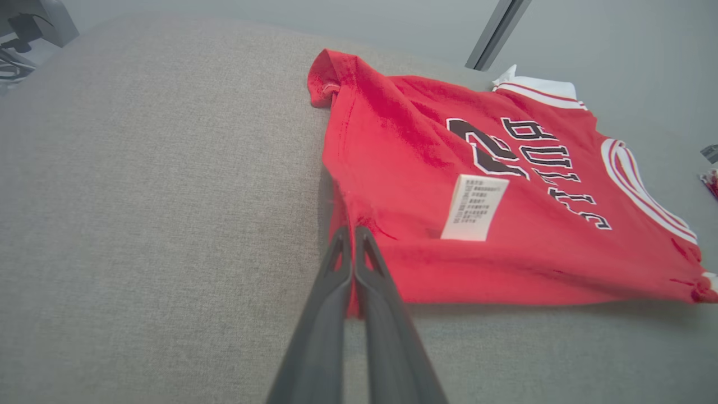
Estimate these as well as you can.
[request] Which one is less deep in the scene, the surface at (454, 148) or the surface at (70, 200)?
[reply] the surface at (70, 200)
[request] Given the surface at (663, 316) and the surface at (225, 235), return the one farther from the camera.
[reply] the surface at (663, 316)
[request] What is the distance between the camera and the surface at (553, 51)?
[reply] 26.4 inches
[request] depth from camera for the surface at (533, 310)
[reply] 8.9 inches
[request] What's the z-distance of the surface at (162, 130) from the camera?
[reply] 9.2 inches
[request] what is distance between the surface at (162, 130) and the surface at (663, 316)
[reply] 20.2 inches
